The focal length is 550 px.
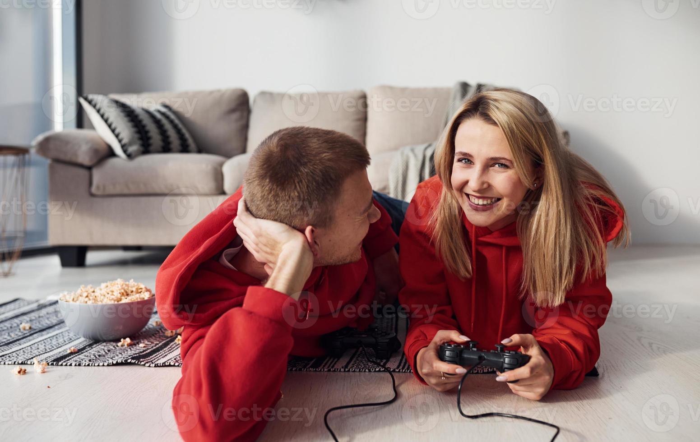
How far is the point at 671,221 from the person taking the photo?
11.6 ft

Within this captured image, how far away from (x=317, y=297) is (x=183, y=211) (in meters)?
1.78

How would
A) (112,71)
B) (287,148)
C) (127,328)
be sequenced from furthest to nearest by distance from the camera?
(112,71) → (127,328) → (287,148)

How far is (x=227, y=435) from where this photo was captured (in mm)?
802

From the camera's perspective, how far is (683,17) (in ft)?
11.1

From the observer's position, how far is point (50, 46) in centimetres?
370

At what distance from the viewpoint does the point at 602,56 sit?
349 cm

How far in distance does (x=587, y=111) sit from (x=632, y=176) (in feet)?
1.67

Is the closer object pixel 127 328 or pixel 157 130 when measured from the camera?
pixel 127 328

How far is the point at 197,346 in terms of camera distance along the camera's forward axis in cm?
99

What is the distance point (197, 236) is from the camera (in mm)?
1062

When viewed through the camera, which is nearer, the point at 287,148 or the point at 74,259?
the point at 287,148

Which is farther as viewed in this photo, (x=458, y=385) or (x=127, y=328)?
(x=127, y=328)

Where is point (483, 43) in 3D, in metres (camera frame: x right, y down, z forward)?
(0.89, -1.18, 3.63)

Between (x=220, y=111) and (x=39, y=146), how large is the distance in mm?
1092

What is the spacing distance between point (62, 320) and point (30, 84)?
245 centimetres

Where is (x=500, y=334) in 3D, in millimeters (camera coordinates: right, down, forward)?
(324, 245, 1171)

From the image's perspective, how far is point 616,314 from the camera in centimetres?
171

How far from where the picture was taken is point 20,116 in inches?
133

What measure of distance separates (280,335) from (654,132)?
11.4 ft

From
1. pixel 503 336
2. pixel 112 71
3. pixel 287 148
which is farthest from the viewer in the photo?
pixel 112 71

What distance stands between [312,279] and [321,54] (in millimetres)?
3001

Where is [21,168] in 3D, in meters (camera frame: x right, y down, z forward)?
(-1.82, -0.29, 3.02)
